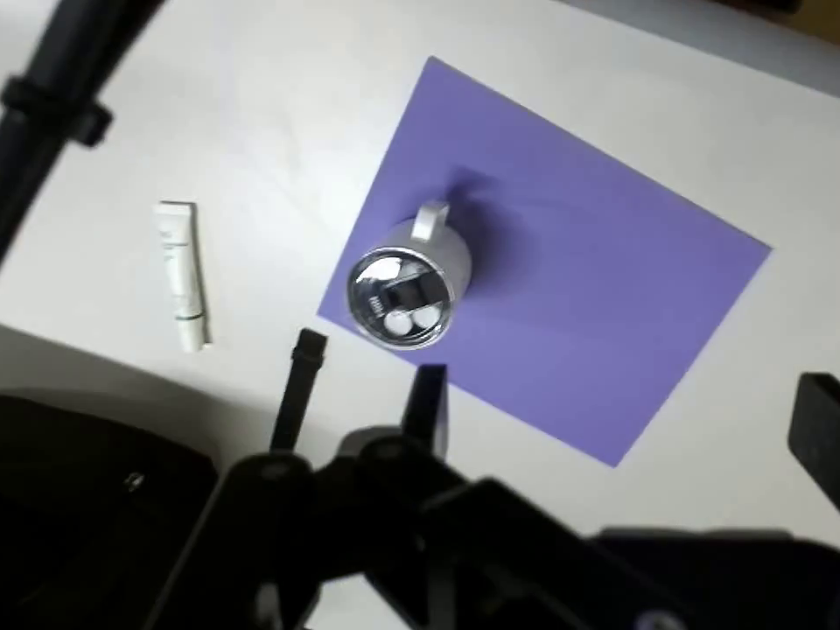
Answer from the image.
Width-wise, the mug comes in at 3.0 inches.
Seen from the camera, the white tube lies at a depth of 22.8 inches.
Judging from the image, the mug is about 4.5 inches long.
